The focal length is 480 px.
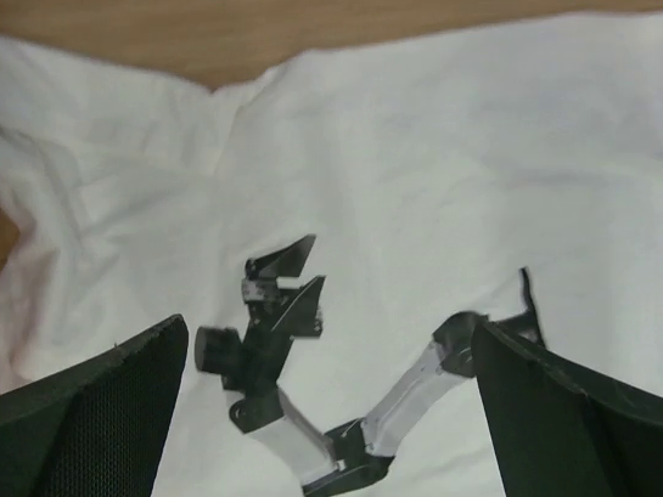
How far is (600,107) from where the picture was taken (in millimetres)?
410

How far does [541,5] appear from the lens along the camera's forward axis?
398 millimetres

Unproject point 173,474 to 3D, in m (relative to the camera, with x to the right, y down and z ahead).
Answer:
(-0.127, 0.182, 0.377)

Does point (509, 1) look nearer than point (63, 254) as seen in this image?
No

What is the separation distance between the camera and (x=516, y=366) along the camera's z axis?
0.111m

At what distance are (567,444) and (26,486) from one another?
9.2 centimetres

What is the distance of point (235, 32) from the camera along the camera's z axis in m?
0.366

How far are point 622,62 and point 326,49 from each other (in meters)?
0.258

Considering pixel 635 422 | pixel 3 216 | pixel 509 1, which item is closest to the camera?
pixel 635 422

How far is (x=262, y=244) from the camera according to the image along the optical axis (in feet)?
1.236

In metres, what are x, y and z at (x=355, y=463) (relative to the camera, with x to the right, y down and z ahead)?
(0.020, 0.182, 0.394)

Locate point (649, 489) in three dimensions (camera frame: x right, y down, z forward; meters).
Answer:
(0.045, 0.034, 0.064)

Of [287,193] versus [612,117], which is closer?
[287,193]

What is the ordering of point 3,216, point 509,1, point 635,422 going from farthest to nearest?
point 509,1 > point 3,216 > point 635,422

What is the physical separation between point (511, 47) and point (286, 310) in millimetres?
284

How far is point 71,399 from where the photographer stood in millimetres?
84

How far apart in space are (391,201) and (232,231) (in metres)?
0.128

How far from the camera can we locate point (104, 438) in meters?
0.094

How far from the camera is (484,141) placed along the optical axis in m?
0.397

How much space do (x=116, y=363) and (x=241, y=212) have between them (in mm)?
277

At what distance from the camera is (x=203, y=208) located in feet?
1.212

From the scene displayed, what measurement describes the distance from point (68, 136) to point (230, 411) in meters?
0.240
